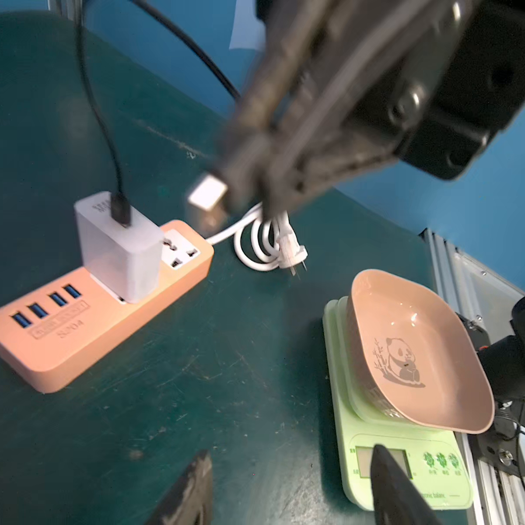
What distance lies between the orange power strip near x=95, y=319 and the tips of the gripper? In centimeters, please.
16.0
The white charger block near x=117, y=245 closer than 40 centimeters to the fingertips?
yes
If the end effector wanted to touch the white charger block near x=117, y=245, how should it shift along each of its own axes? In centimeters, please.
left by 10.5, up by 2.8 and forward by 10.6
